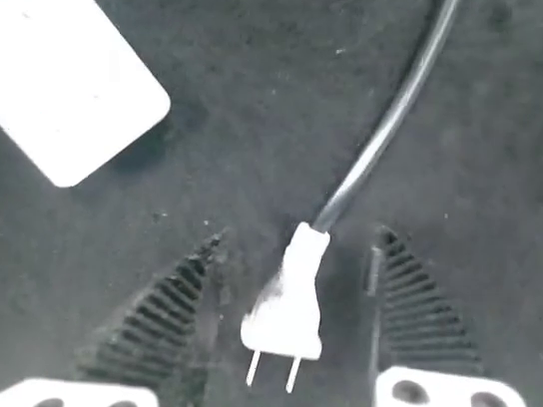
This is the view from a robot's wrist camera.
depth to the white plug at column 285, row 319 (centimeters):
13.3
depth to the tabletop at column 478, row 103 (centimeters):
12.0
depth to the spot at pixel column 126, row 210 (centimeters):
12.8
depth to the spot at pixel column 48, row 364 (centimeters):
14.8
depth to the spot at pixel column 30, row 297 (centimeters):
13.8
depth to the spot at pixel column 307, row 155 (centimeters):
12.4
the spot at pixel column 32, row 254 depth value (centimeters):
13.3
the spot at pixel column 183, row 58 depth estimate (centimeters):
11.3
